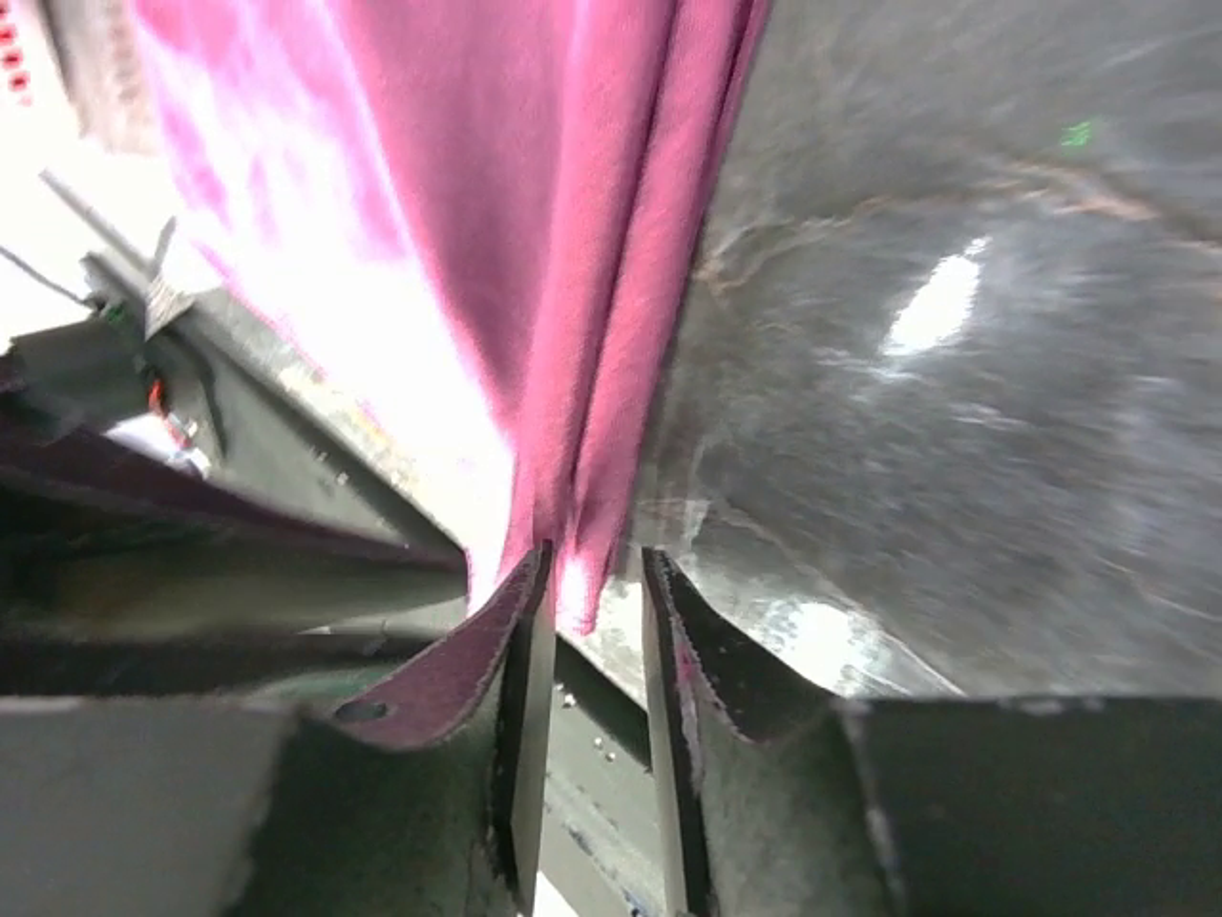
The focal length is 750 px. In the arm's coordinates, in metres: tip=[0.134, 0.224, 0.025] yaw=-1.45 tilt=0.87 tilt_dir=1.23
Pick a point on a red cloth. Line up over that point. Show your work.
Red cloth: at (455, 190)
Spot straight below the gripper: (653, 531)
Error right in the picture: about -0.056 m
Error up in the picture: about 0.063 m
Picture right, in the arm's axes = (cos(yaw), sin(yaw)) = (cos(-1.45), sin(-1.45)) = (0.121, -0.993)
Picture up, in the arm's axes = (-sin(yaw), cos(yaw)) = (0.993, 0.121)
Move = error right * picture right + error up * picture up = -0.056 * (0.121, -0.993) + 0.063 * (0.993, 0.121) = (0.056, 0.063) m
Goal = tip + move = (0.134, 0.224) + (0.056, 0.063) = (0.190, 0.287) m
Distance to move = sqrt(0.056^2 + 0.063^2) = 0.084 m
Lined up to begin with (within 0.02 m)? 0.084 >= 0.02, so no
